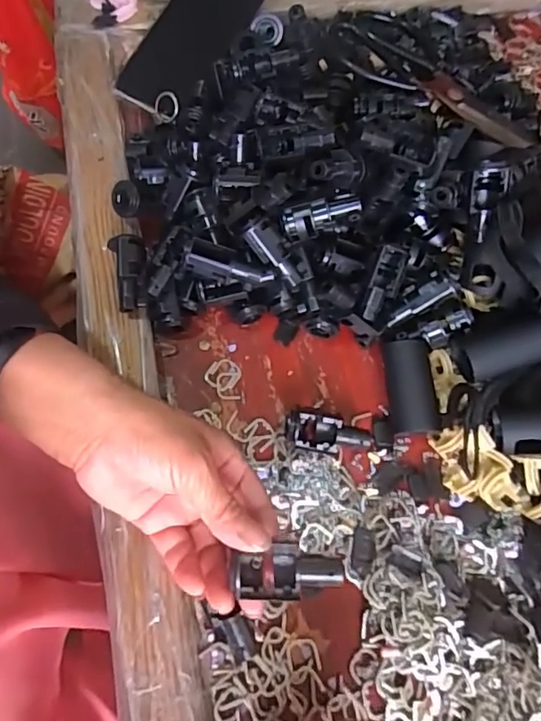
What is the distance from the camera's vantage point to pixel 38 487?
1.243 feet

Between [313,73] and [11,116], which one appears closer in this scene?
[313,73]

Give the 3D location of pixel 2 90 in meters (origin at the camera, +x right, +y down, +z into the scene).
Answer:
(-0.658, -0.662, 1.130)

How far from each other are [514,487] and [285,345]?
16.9cm

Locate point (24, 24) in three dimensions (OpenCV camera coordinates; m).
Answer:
(-0.403, -0.553, 0.741)

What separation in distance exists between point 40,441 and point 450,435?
265mm

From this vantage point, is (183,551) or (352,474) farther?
(352,474)

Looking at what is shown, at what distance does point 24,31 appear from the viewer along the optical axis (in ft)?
2.470

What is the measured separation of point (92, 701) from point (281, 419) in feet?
0.813

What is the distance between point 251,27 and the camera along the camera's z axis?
0.398m

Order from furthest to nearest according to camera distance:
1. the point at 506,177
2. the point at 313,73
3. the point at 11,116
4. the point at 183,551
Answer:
the point at 11,116 > the point at 313,73 > the point at 506,177 > the point at 183,551

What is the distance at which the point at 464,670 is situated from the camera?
355 millimetres

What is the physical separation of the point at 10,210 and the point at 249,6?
555 millimetres

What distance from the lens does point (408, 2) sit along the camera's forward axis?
466 mm

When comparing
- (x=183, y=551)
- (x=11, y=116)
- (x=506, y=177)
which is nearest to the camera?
(x=183, y=551)

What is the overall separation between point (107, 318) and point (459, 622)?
0.281m

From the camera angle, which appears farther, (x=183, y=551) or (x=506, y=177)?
(x=506, y=177)

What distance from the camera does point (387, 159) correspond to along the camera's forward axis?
0.336m

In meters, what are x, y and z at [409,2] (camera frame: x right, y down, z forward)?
(0.133, -0.341, 0.466)

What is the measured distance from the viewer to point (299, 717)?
1.114 ft

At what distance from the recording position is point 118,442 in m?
0.267

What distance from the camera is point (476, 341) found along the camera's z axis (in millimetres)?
370

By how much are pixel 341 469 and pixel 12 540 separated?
21.2 cm
